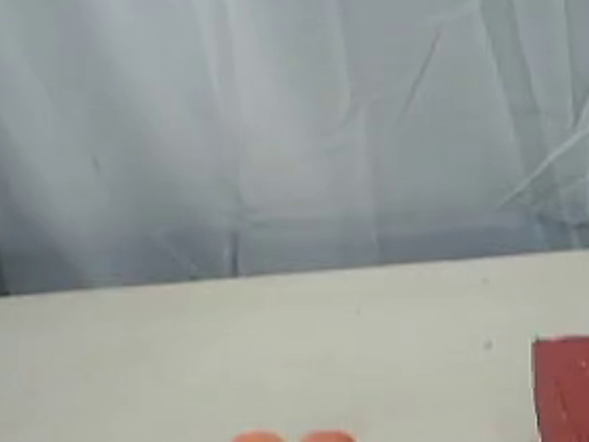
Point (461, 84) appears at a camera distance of 72.6 centimetres.
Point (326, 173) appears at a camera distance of 75.1 centimetres.
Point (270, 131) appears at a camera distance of 74.3 centimetres.
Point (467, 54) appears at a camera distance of 71.9 centimetres.
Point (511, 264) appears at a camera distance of 69.4 centimetres.
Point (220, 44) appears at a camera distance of 72.4 centimetres.
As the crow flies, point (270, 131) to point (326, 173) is 5.1 centimetres.
